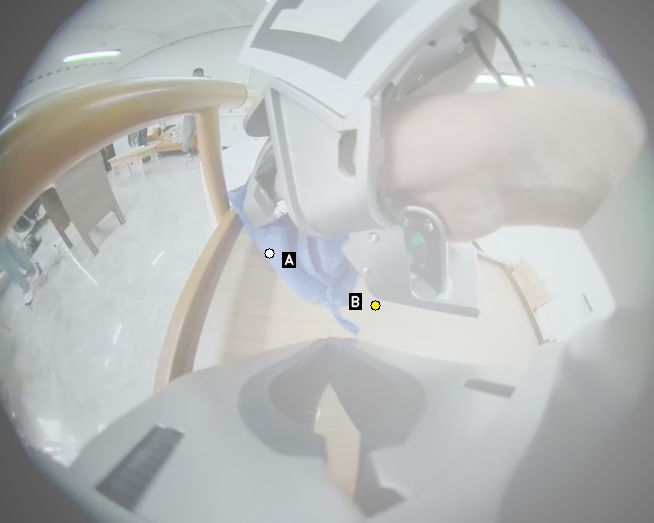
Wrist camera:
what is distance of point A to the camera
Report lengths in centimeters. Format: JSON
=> {"result_cm": 13.2}
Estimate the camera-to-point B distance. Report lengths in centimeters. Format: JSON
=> {"result_cm": 13.8}
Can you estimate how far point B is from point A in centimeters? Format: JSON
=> {"result_cm": 10.8}
